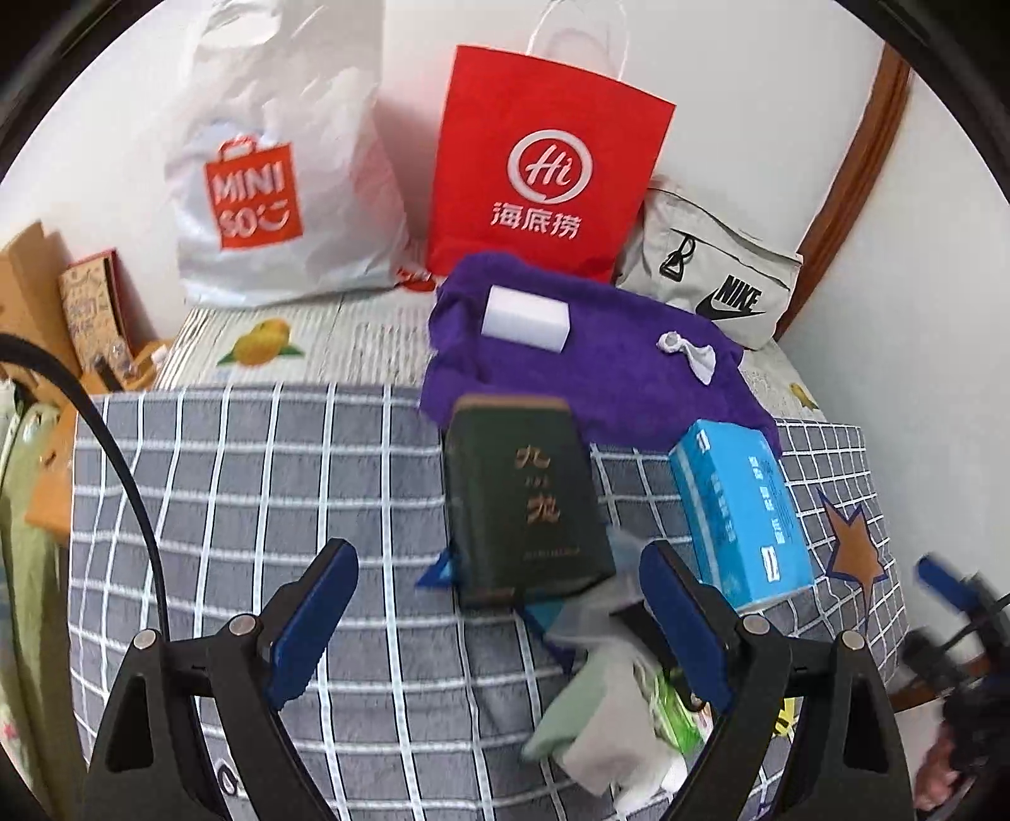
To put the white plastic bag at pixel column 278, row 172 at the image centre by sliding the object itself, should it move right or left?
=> Right.
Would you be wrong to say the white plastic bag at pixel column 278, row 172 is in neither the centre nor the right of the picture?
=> No.
